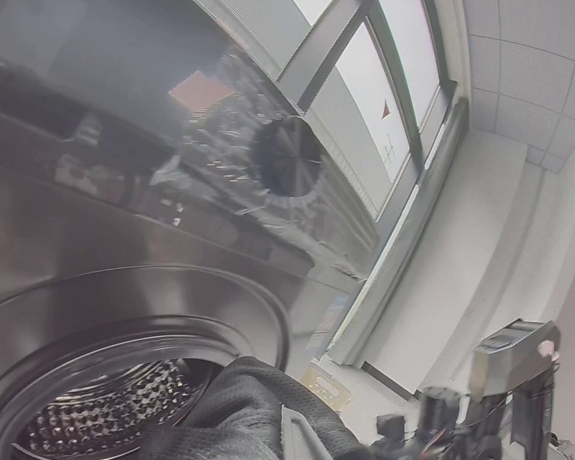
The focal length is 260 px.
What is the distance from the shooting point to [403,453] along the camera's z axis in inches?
8.39

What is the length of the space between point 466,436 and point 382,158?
178.3 cm

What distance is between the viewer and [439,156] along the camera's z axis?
2.095m

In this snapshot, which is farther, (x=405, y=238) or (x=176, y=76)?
(x=405, y=238)

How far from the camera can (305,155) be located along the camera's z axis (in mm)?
203

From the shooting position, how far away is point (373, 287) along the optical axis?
2.045 meters

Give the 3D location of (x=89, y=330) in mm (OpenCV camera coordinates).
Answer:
(-130, 61, 130)

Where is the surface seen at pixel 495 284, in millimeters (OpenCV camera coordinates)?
(1787, 389, 1814)

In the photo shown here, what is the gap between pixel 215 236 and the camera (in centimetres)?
17.4

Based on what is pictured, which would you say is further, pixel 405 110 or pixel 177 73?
pixel 405 110

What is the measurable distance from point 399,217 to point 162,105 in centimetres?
214.1

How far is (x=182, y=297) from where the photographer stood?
179 millimetres

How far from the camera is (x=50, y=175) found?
9.0 cm

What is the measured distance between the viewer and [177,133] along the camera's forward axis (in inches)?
4.94

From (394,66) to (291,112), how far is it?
5.284 feet

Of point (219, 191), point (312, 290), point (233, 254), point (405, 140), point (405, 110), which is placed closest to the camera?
point (219, 191)

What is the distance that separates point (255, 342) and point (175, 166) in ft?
0.730

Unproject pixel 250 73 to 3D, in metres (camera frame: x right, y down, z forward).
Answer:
(-0.023, -0.104, 0.157)

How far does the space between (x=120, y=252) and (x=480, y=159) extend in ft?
9.667

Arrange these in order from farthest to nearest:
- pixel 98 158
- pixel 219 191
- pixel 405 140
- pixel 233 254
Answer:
pixel 405 140 → pixel 233 254 → pixel 219 191 → pixel 98 158

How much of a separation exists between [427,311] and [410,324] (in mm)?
185

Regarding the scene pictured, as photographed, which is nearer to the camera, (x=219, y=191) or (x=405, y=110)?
(x=219, y=191)

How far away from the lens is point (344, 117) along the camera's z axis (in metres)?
1.298
